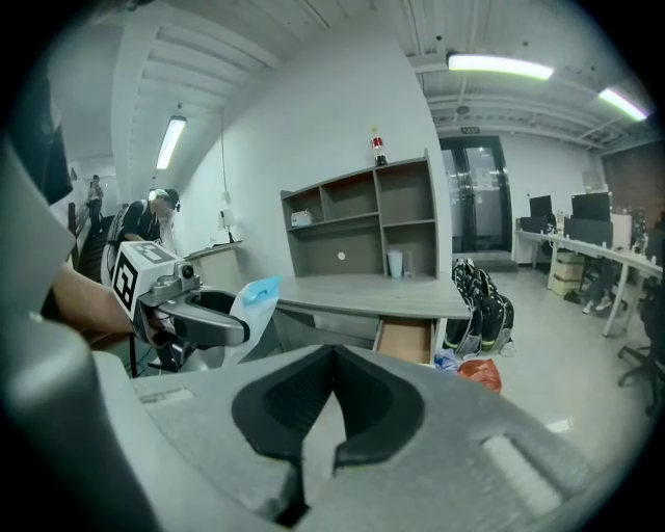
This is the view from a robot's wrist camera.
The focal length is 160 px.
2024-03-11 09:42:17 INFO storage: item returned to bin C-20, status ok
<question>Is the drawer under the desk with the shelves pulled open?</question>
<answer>Yes, the drawer is open.</answer>
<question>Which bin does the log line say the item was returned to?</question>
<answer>The item was returned to bin C-20.</answer>
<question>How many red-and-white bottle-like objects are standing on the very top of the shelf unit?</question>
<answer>There is one.</answer>
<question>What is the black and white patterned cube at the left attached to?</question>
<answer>A hand-held gripper</answer>
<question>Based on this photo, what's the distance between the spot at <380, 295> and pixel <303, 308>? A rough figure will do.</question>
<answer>338 mm</answer>
